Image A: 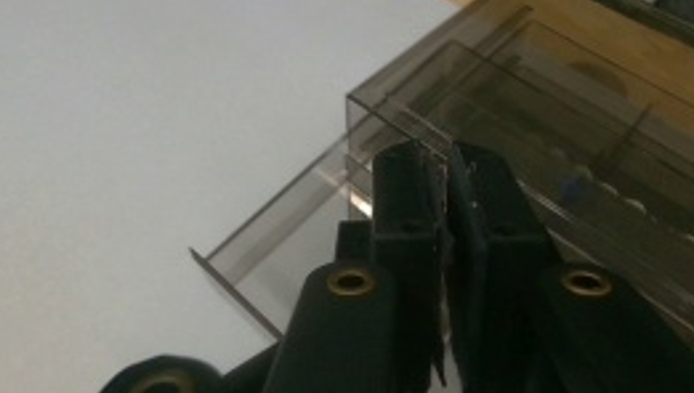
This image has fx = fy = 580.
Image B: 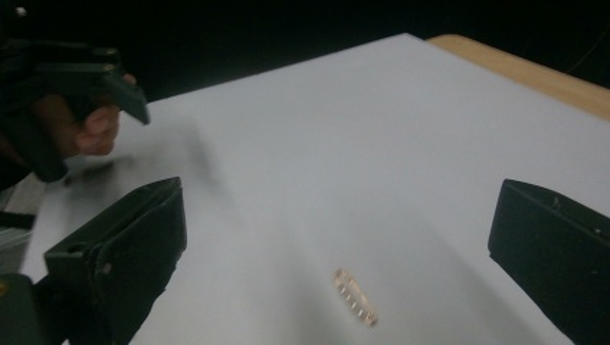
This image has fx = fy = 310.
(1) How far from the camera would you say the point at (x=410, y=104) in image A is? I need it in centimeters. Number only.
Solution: 22.9
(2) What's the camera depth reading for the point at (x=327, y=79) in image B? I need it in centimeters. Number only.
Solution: 40.2
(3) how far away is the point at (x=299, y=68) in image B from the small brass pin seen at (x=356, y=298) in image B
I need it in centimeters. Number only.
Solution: 33.4
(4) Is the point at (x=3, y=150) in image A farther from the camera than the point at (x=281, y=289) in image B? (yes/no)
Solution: yes
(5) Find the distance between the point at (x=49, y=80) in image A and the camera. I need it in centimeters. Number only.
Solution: 36.2
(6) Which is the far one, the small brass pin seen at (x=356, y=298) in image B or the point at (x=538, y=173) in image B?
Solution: point at (x=538, y=173) in image B
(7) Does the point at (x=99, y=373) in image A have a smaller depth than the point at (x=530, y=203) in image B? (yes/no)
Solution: no
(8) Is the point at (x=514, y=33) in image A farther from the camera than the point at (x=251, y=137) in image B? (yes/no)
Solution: no
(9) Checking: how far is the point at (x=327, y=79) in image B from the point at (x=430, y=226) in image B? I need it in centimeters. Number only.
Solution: 24.6
